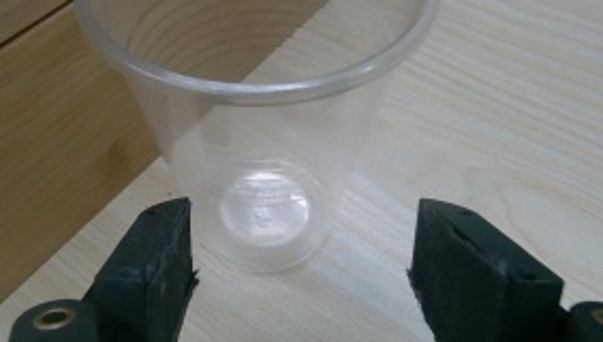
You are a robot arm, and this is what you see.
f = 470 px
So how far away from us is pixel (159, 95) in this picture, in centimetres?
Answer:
7.8
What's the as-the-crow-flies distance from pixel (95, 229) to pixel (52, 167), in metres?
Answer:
0.034
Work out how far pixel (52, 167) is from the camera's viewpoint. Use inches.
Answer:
5.3
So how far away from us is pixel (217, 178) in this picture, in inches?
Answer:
3.8
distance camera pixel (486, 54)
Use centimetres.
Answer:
22.6
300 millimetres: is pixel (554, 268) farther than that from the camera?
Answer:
no
